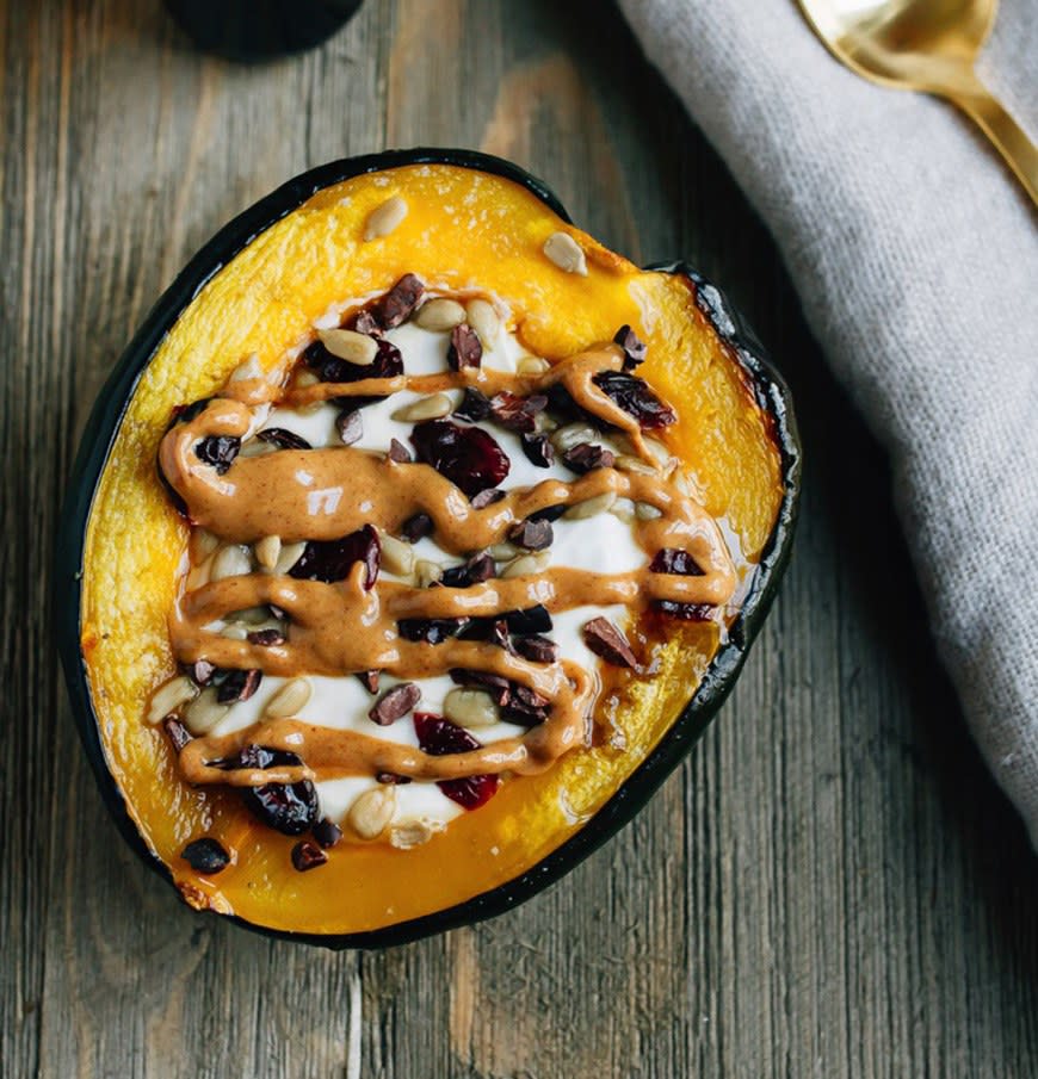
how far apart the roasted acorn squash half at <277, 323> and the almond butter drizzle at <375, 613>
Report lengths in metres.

approximately 0.055 m

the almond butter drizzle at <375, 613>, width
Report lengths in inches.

approximately 3.8 in

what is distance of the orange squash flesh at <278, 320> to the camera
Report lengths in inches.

approximately 16.0 in

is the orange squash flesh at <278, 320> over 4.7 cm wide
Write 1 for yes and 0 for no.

1

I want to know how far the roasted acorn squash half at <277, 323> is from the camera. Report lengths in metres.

approximately 0.406 m

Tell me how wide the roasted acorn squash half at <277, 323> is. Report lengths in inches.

approximately 4.8 in

